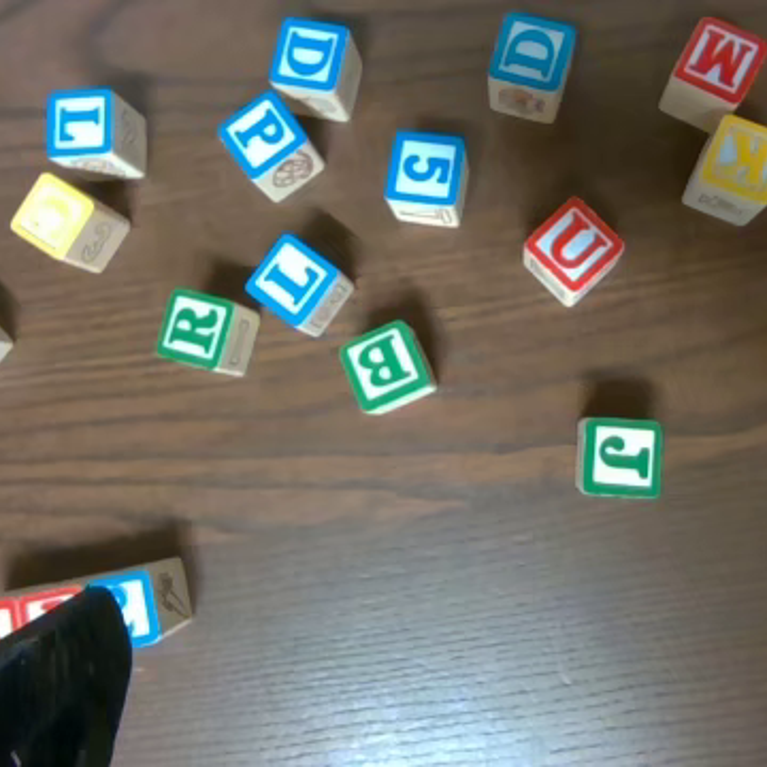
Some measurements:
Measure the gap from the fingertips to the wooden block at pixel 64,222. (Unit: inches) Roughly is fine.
11
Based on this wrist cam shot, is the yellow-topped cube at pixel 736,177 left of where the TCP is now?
no
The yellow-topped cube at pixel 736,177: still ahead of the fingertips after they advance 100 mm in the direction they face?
yes
